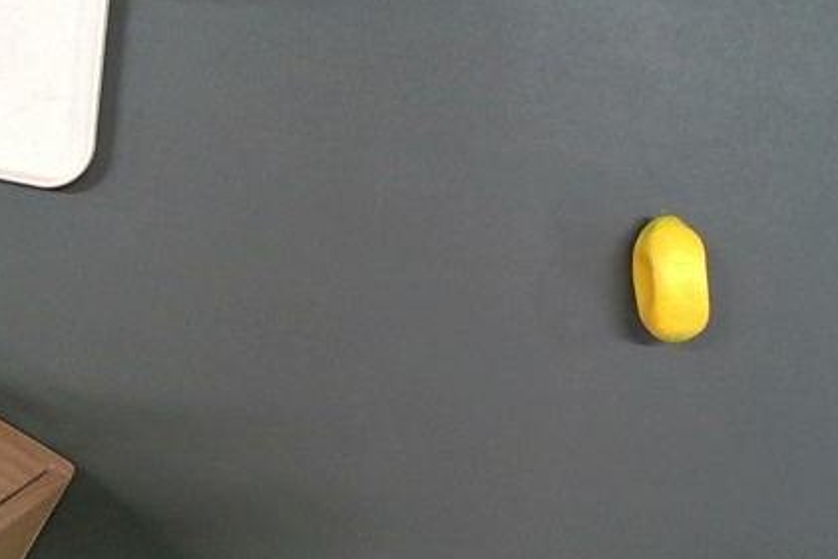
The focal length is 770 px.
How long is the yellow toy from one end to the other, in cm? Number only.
8.5
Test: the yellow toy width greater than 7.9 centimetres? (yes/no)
no
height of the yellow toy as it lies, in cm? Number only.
5.1
